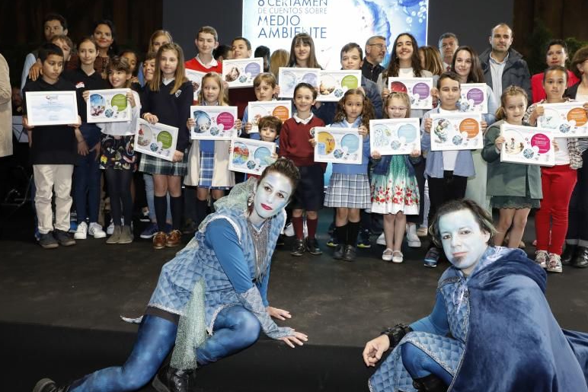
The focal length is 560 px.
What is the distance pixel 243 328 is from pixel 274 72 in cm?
302

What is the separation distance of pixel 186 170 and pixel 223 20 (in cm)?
381

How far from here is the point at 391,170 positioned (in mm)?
3921

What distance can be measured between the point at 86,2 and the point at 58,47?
4.84 m

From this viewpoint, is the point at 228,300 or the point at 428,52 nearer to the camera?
the point at 228,300

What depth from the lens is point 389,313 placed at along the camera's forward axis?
2936 millimetres

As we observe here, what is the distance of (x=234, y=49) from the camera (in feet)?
15.8

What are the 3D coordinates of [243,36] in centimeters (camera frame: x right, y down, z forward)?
(-68, -215, 743)

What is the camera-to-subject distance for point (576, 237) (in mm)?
3925

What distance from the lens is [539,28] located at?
6964 millimetres

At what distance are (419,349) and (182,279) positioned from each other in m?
0.99

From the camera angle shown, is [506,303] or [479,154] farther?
[479,154]

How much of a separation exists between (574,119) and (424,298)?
5.21 ft

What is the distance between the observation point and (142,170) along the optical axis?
4.18m

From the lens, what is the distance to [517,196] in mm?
3713

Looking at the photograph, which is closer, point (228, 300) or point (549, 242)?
point (228, 300)

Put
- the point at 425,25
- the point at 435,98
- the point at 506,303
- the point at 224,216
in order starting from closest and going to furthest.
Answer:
the point at 506,303, the point at 224,216, the point at 435,98, the point at 425,25

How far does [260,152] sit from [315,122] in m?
0.47

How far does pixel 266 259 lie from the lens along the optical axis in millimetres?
2611

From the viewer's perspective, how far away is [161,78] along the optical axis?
4.29 meters

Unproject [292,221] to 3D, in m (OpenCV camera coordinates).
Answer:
(-0.02, 0.22, 4.82)

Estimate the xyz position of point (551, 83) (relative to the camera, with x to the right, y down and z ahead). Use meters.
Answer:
(1.73, -0.76, 3.69)

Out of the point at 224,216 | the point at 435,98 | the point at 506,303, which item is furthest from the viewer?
the point at 435,98
